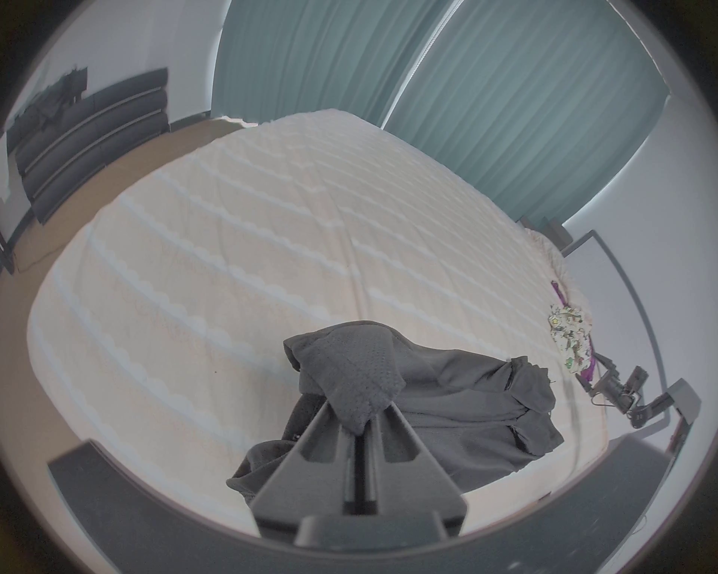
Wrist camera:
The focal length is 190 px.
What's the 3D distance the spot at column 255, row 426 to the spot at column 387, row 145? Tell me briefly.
About 38.9 inches.
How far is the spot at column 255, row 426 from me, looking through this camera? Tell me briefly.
Roughly 5.5 inches from the viewpoint.
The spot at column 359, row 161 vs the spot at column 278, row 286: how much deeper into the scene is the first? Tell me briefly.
11.3 inches farther.
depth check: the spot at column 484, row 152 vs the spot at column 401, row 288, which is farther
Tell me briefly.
The spot at column 484, row 152, by depth.
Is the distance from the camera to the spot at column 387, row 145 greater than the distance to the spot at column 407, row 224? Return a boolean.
true
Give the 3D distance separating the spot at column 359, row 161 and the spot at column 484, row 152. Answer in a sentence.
It's about 49.0 inches.
